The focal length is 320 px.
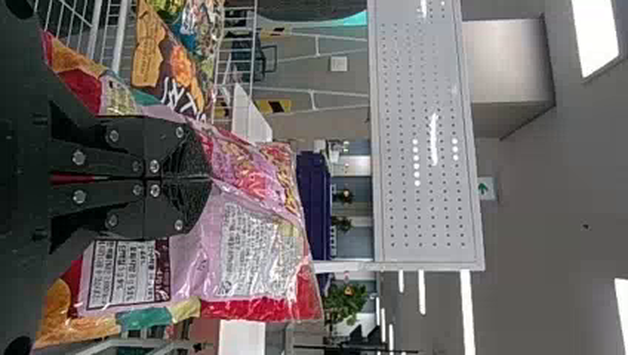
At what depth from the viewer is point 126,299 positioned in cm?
15.1

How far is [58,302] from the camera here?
0.459ft
